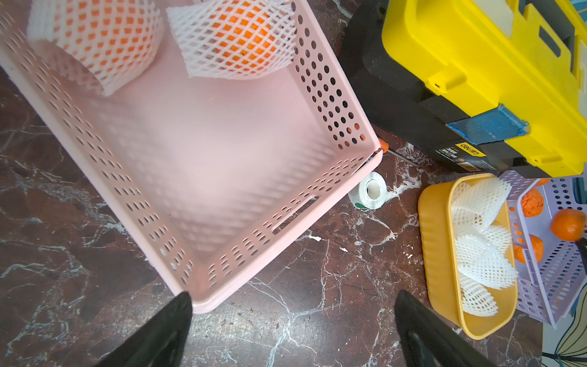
Q1. Compute the left/right, up/down and forward/back components of the move to the yellow tray at (x=478, y=326), in the hand frame.
A1. Move the gripper 30.2 cm right, 25.9 cm down and 13.7 cm forward.

Q2. Tell me the sideways offset of the pink basket at (x=204, y=158) relative to the end effector.
A2. Around 10.8 cm left.

Q3. The pink basket at (x=204, y=158): still ahead of the fingertips after they advance 40 cm in the direction they face?
A3. No.

